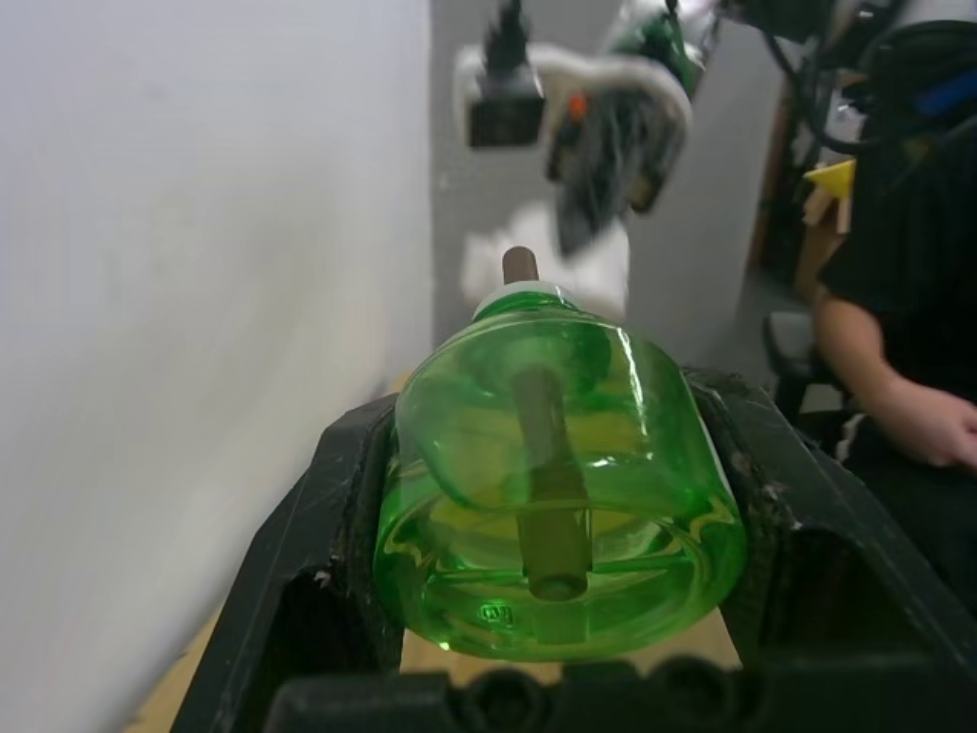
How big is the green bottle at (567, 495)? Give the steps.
Physical span: about 4.7 cm
Opposite edges: (544, 660), (594, 316)
Span in pixels = sqrt((594 - 544)^2 + (660 - 316)^2) = 348 px
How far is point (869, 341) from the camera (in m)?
0.86
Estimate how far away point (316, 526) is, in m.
0.07
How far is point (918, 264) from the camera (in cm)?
82.4
